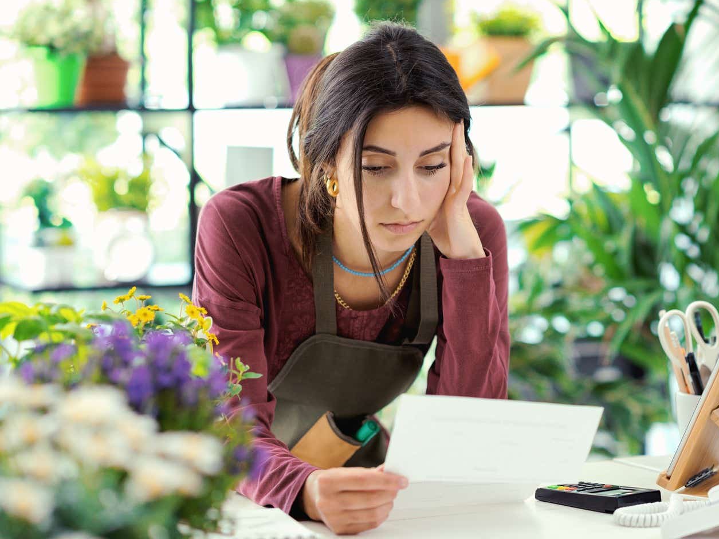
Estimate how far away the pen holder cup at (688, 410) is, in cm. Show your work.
Edge pixels: (690, 394), (681, 436)
Actual span across the line of sight: about 5.1 cm
Span in pixels = sqrt((690 - 681)^2 + (436 - 394)^2) = 43 px
Focal length: about 2100 px
Distance = focal length * actual span / span in pixels = 2100 * 5.1 / 43 = 249.1 cm
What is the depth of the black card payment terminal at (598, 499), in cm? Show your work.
Edge pixels: (536, 489), (659, 501)
Actual span across the line of sight: about 13.8 cm
Span in pixels = sqrt((659 - 536)^2 + (501 - 489)^2) = 124 px
Distance = focal length * actual span / span in pixels = 2100 * 13.8 / 124 = 233.7 cm
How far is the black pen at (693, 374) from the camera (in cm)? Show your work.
Edge pixels: (689, 352), (700, 395)
Actual span across the line of sight: about 5.4 cm
Span in pixels = sqrt((700 - 689)^2 + (395 - 352)^2) = 44 px
Distance = focal length * actual span / span in pixels = 2100 * 5.4 / 44 = 257.7 cm
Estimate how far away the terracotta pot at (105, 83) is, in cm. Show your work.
Edge pixels: (102, 52), (102, 107)
Actual span across the line of sight: about 10.2 cm
Span in pixels = 107 - 52 = 55 px
Distance = focal length * actual span / span in pixels = 2100 * 10.2 / 55 = 389.5 cm
